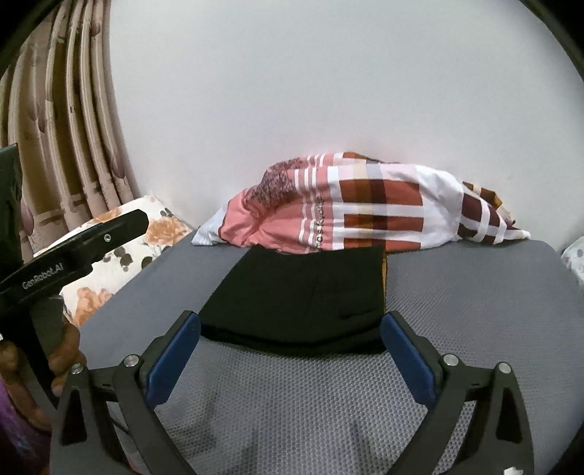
- distance camera to point x=191, y=394: 24.9 centimetres
- measured depth of point x=314, y=76: 45.0 centimetres
- depth reading for point x=230, y=196: 75.5 centimetres
- distance from camera to point x=207, y=230: 65.9 centimetres
- point x=244, y=71 distance from lens: 49.6 centimetres
- depth to point x=214, y=230: 63.7 centimetres
